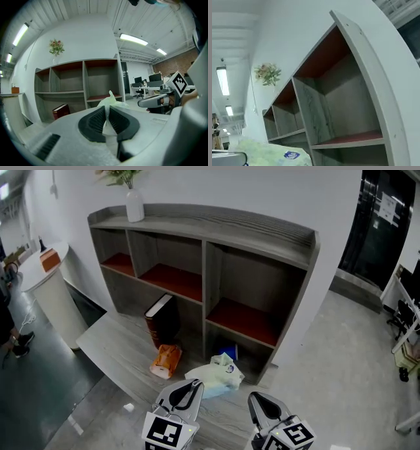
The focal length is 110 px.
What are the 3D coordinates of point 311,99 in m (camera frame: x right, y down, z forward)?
(-0.018, 0.062, 0.434)

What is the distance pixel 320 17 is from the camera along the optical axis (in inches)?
20.47

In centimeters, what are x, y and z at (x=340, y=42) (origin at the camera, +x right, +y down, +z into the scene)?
(7.0, -11.8, 34.3)

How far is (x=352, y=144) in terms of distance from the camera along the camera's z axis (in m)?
0.218

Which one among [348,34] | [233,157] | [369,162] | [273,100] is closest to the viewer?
[233,157]

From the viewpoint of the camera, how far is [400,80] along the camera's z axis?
273 mm

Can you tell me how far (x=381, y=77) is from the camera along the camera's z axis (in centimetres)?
26.2

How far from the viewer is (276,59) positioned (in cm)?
90.8

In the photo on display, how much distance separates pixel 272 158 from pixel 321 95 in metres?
0.354

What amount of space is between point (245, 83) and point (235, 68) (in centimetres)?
43.4

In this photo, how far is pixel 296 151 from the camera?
0.160 meters

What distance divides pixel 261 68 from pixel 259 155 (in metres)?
0.644

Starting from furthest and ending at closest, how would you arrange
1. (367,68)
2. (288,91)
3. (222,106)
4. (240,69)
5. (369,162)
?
(222,106) → (240,69) → (288,91) → (369,162) → (367,68)

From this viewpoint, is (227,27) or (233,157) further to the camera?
(227,27)

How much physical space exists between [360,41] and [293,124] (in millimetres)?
565

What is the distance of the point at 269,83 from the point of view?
75.0 cm

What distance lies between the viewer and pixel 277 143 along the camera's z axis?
2.562 feet

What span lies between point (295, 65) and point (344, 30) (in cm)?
44.7

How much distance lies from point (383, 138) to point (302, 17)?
67.5 cm

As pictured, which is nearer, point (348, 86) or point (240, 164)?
point (240, 164)

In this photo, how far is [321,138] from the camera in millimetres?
370

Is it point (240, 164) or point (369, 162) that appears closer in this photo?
point (240, 164)

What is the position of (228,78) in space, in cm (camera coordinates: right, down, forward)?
(-218.7, -25.7, 249.3)
